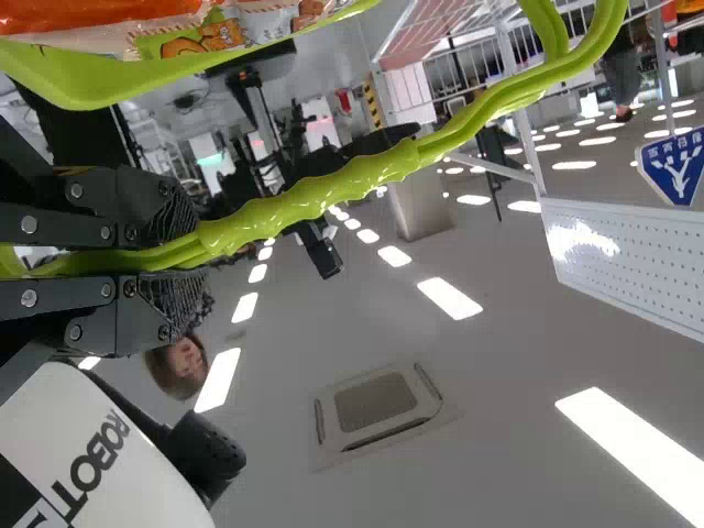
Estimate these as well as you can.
Q: Camera distance of the green handles at (319, 187)? Reply in plain English.
A: About 165 mm from the camera.
Q: Distance of the point at (270, 210) relative to the green handles at (319, 187)? Reply in plain English.
A: Around 21 mm, point to point.
Q: What depth does the camera see the point at (318, 188) at? Reply in plain English.
A: It's roughly 165 mm from the lens.
